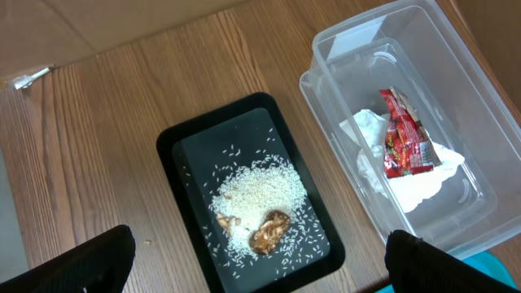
With x increasing rightward, is the step dx from the red wrapper to the image centre positive?
Answer:
no
To slide the red wrapper toward the centre of the photo, which side of it should you push on, right or left?
Answer:
right
